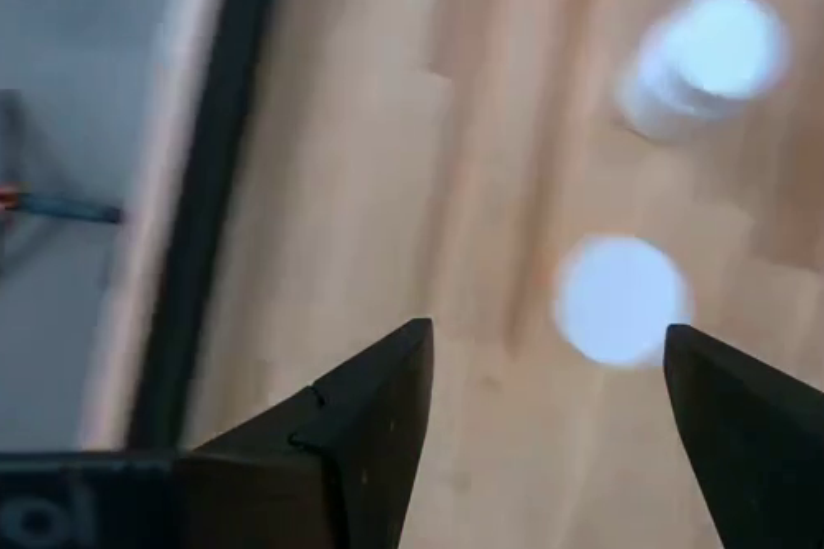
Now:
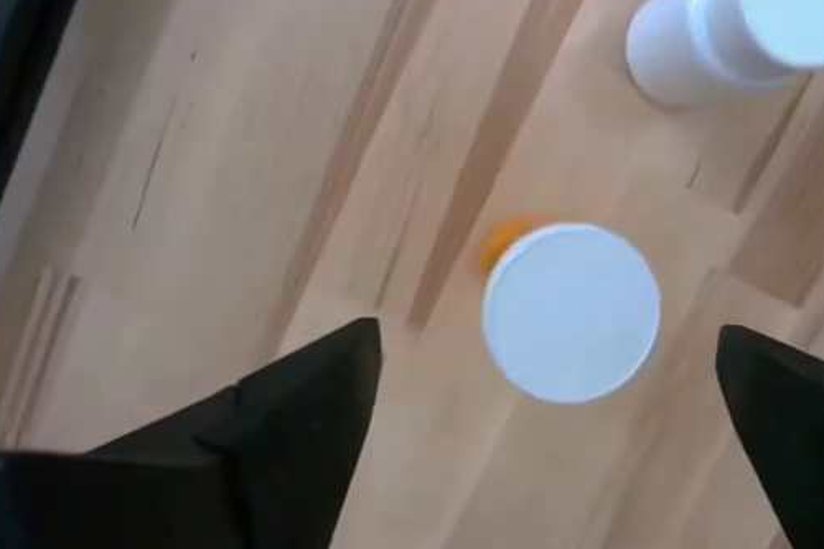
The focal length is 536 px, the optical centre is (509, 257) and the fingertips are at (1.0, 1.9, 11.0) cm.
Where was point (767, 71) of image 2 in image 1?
[718, 105]
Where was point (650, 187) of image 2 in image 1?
[664, 203]
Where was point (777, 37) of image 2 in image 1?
[712, 81]
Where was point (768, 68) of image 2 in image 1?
[718, 103]
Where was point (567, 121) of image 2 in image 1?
[591, 170]
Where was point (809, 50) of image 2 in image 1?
[738, 84]
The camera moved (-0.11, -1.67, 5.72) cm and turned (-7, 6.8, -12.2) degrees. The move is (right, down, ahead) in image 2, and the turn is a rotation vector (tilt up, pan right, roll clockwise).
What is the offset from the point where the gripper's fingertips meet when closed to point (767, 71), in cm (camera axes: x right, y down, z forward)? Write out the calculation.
In image 1: (718, 105)
Lens distortion: small
With the camera's turn undone = (718, 105) rotated by (7, -6.8, 12.2) degrees = (688, 82)
Parallax in x = 688 - 767 = -79 px
Pixels from centre = 688 - 509 = 179 px
Depth = (focal length × move right - pixels from centre × move ahead) / parallax = (536 × (-0.11) - 179 × 5.72) / (-79) = (-58.96 - 1023.88) / (-79) = -1082.84 / (-79) = 13.7 cm
Right of the camera = (x - centre x) × depth / focal length = (767 - 509) × 13.7 / 536 = 6.6 cm
Down from the camera = (y - centre y) × depth / focal length = (71 - 257) × 13.7 / 536 = -4.8 cm
From the fingertips = (right, down, depth) - fingertips = (6.6, -4.8, 13.7) - (1.0, 1.9, 11.0) = (5.6, -6.7, 2.7) cm
Between the fingers? no
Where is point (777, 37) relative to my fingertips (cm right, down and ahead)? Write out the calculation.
In image 1: (712, 81)
Lens distortion: small
With the camera's turn undone = (712, 81) rotated by (7, -6.8, 12.2) degrees = (688, 56)
Parallax in x = 688 - 777 = -89 px
Pixels from centre = 688 - 509 = 179 px
Depth = (focal length × move right - pixels from centre × move ahead) / parallax = (536 × (-0.11) - 179 × 5.72) / (-89) = (-58.96 - 1023.88) / (-89) = -1082.84 / (-89) = 12.2 cm
Right of the camera = (x - centre x) × depth / focal length = (777 - 509) × 12.2 / 536 = 6.1 cm
Down from the camera = (y - centre y) × depth / focal length = (37 - 257) × 12.2 / 536 = -5.0 cm
From the fingertips = (right, down, depth) - fingertips = (6.1, -5.0, 12.2) - (1.0, 1.9, 11.0) = (5.1, -6.9, 1.2) cm
Between the fingers? no
